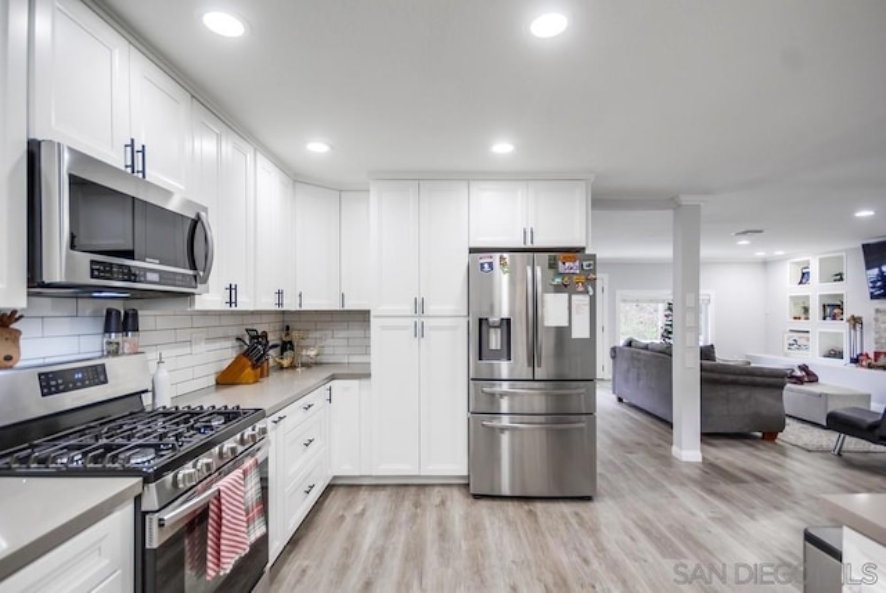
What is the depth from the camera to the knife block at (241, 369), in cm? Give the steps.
Edges: (216, 376), (261, 375)
Real size across the line of sight ≈ 29.1 cm
Size in the image = sqrt((261 - 216)^2 + (376 - 375)^2) = 45 px
Focal length ≈ 420 px
Distance from the camera = focal length * real size / size in the image = 420 * 29.1 / 45 = 271.6 cm
